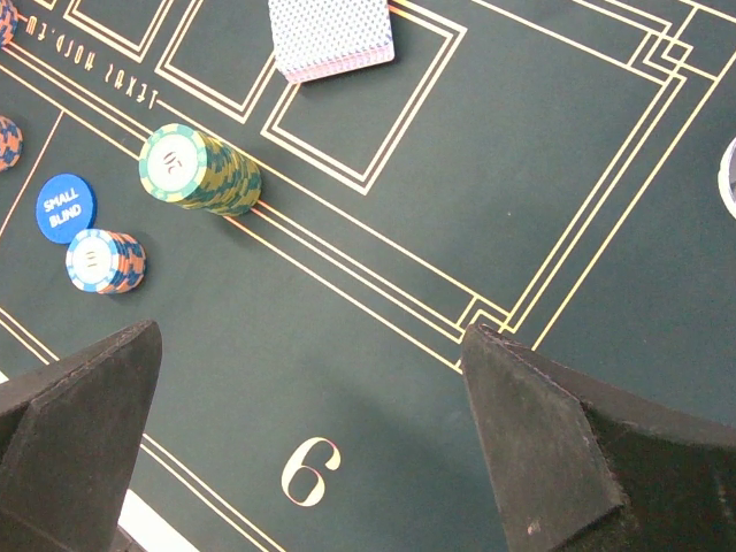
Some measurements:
Between the point at (73, 246) and the point at (125, 373), the one that lies farther from the camera is the point at (73, 246).
The estimated depth of the point at (174, 45) from the camera is 31.8 cm.
distance from the point at (125, 373) to the point at (45, 181) is roughly 29.2 cm
Looking through the camera, the point at (45, 181) is about 33.5 cm away.
